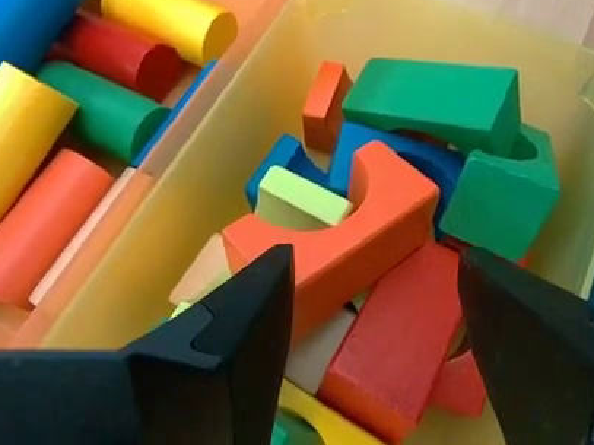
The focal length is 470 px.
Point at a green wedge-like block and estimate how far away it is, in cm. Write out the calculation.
Position in the image: (453, 101)
Edge pixels: (345, 99), (518, 112)
Size in the image = √((518 − 345)² + (112 − 99)²) = 173 px
Real size ≈ 6.4 cm
Depth = focal length × real size ÷ size in the image = 470 × 6.4 ÷ 173 = 17.4 cm
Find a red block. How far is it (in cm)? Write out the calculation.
Position in the image: (378, 384)
Edge pixels: (359, 315), (444, 358)
Size in the image = √((444 − 359)² + (358 − 315)²) = 95 px
Real size ≈ 2.9 cm
Depth = focal length × real size ÷ size in the image = 470 × 2.9 ÷ 95 = 14.3 cm
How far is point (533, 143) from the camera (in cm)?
17.0
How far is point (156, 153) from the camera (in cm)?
14.6
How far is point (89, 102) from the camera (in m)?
0.198
